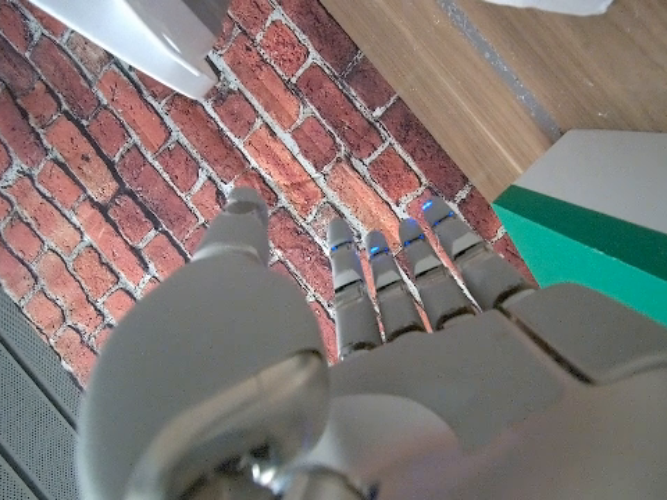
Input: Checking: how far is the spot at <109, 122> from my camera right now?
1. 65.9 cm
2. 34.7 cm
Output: 1
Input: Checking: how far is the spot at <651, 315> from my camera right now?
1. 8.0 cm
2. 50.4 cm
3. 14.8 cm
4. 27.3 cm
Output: 3
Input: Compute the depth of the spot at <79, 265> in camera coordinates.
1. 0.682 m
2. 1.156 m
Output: 1
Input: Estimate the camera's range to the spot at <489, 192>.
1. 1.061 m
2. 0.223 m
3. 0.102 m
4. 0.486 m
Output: 4
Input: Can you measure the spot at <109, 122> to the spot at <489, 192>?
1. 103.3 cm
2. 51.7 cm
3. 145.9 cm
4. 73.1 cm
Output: 4
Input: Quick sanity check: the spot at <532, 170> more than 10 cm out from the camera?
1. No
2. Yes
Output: 2
